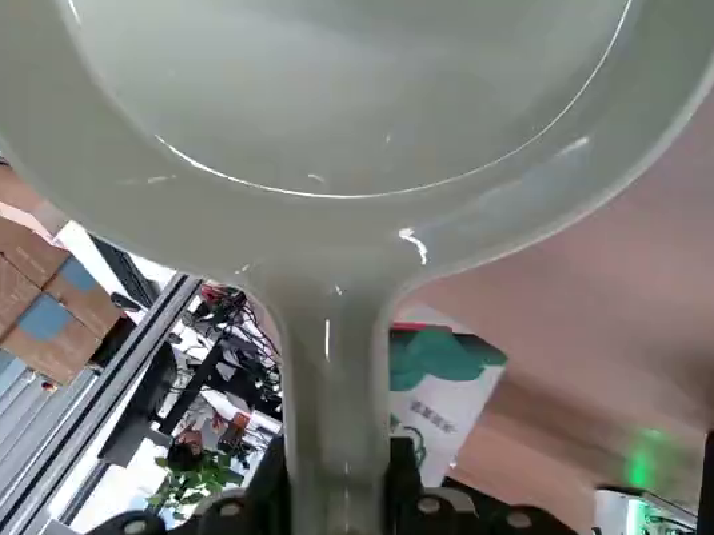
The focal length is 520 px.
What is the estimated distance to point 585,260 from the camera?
59.1cm

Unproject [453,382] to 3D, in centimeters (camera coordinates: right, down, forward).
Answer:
(4.1, 4.9, 21.6)

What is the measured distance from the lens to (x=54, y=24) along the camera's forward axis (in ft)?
0.546

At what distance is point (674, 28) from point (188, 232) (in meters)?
0.152

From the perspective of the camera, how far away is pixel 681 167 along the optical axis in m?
0.441

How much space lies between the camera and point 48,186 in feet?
0.481

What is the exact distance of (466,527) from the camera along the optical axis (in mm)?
104

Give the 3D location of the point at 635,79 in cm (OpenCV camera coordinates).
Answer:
(8.2, -5.5, 14.9)

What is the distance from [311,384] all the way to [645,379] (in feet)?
2.468

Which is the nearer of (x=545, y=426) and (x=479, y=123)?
(x=479, y=123)

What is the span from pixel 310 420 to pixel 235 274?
47mm

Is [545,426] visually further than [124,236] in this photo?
Yes

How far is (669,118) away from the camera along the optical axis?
5.22 inches

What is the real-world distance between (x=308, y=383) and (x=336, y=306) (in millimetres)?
21

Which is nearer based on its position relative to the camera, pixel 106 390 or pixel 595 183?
pixel 595 183

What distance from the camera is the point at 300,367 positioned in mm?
133

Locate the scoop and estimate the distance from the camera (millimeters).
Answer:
[346,88], 179 millimeters

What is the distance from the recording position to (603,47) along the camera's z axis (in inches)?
6.28
